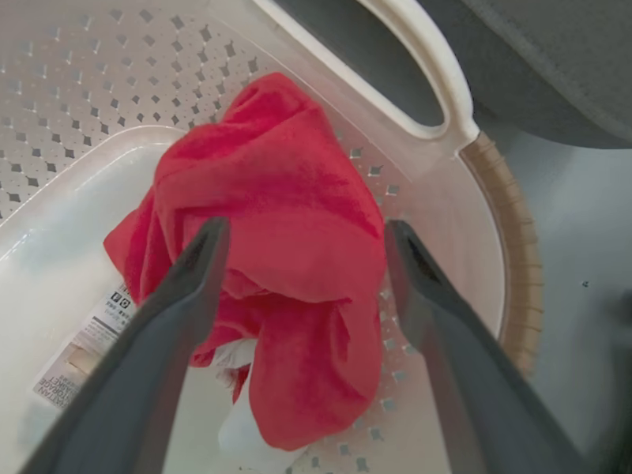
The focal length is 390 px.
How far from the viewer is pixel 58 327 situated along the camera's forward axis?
214 millimetres

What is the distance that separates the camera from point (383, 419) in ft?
0.602

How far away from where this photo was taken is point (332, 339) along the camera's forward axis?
0.161 meters

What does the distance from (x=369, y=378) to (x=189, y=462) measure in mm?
132

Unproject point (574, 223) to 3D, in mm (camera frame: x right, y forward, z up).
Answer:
(251, 383, 13)

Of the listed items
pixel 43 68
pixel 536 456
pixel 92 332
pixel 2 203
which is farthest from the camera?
pixel 92 332

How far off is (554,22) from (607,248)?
0.282 m

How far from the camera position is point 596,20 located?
18.7cm

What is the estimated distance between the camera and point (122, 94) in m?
0.183

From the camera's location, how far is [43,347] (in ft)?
0.688

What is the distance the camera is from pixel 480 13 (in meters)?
0.214

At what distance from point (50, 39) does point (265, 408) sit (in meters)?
0.172

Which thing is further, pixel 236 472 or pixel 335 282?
pixel 236 472

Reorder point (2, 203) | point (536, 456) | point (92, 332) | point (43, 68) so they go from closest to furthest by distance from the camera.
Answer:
point (536, 456), point (43, 68), point (2, 203), point (92, 332)

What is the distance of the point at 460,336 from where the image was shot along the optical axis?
74 millimetres

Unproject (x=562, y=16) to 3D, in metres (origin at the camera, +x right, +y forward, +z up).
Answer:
(0.127, 0.193, 0.114)

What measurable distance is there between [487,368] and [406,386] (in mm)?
122

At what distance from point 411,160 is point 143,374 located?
14.2cm

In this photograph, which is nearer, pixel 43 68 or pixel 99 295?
pixel 43 68

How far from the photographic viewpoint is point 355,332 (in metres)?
0.160

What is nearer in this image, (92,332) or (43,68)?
(43,68)

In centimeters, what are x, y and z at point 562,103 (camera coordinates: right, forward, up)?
(15.2, 23.6, 8.2)

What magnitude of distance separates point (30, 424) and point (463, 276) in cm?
23.8
